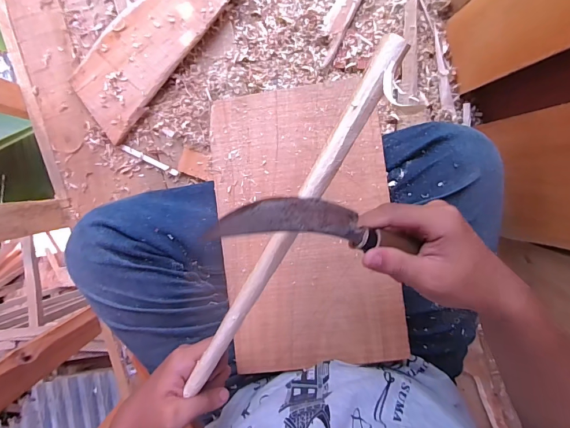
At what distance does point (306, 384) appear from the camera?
36.9 centimetres

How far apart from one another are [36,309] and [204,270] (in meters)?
1.827

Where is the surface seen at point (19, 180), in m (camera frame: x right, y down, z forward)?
(-0.754, -0.096, 1.008)

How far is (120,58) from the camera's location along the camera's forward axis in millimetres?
571

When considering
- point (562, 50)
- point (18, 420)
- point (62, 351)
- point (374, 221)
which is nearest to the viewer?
point (374, 221)

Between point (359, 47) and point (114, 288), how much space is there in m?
0.499

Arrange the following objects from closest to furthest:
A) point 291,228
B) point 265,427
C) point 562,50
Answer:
point 291,228 < point 265,427 < point 562,50

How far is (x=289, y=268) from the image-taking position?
1.368ft

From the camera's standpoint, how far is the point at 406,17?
551 mm

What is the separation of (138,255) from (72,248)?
0.243ft

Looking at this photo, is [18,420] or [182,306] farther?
[18,420]

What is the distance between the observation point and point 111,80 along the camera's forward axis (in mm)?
579

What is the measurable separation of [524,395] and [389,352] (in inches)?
5.24

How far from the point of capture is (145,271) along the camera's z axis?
39.4 cm

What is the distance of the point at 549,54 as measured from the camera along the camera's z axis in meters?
0.382

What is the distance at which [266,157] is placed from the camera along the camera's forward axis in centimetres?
41.7

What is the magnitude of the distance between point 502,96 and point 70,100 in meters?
0.681

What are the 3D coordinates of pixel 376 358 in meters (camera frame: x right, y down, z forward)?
(0.106, 0.167, 0.412)

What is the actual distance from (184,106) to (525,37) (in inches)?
19.06

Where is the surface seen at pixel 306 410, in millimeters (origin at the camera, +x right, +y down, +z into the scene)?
(19, 173, 313)

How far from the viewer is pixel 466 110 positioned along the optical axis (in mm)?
562

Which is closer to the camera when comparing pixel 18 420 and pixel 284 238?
pixel 284 238
